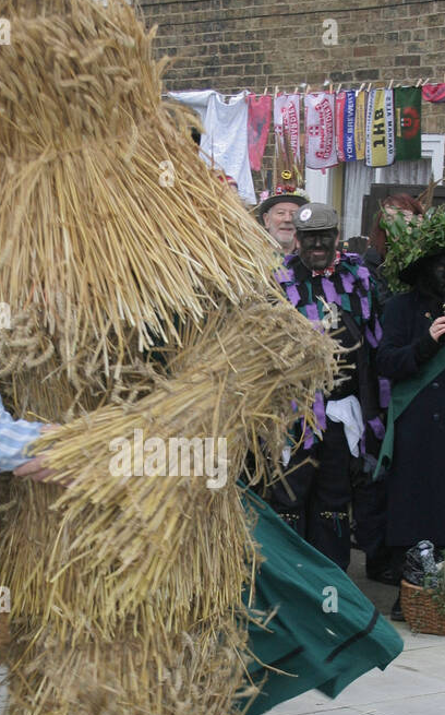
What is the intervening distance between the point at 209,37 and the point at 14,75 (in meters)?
10.3

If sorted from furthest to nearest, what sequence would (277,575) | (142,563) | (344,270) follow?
1. (344,270)
2. (277,575)
3. (142,563)

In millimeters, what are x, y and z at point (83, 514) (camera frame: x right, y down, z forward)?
(-330, 372, 4025)

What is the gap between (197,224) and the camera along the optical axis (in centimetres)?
417

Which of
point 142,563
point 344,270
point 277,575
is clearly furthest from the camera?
point 344,270

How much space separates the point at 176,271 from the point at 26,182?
425 mm

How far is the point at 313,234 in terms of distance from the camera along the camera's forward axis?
24.9 ft

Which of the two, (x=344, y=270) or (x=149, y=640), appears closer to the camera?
(x=149, y=640)

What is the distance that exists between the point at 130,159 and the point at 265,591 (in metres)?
1.79

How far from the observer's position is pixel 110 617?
402cm

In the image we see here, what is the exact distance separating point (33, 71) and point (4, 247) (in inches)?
16.4

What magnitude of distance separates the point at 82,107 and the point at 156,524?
39.8 inches

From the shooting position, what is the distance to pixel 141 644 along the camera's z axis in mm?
4048

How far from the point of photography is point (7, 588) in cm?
423

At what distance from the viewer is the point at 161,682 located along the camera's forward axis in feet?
13.3

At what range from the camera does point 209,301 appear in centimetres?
414

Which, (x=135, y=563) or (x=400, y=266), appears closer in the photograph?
(x=135, y=563)

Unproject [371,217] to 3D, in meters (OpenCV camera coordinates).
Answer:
(1.05, -0.98, 12.23)

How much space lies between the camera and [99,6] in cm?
418

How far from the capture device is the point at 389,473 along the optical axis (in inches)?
335

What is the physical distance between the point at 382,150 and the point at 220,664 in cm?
814

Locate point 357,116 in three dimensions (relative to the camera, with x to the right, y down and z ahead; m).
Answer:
(0.94, -1.68, 12.16)
